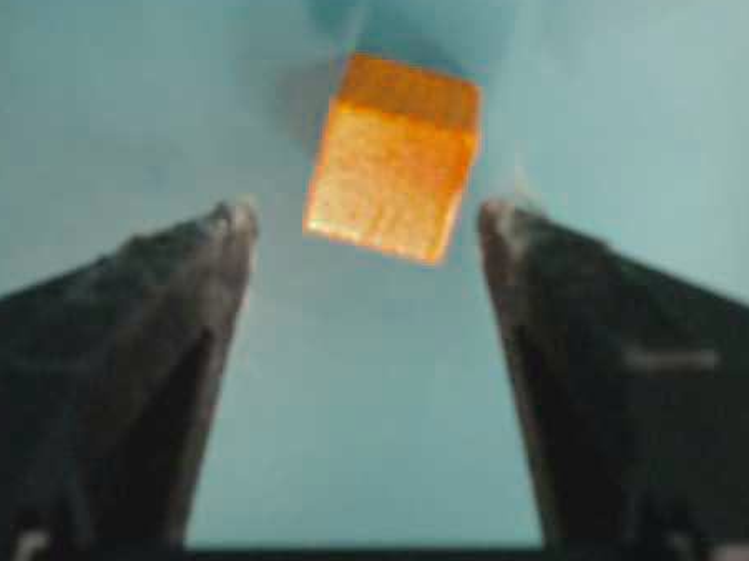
> How far should the jaws open to grab the small orange block, in centimetres? Leave out the unit.
2.5
> Please report the distance between the lens and the small orange block. In centimetres, please. Leave out the unit.
18.0
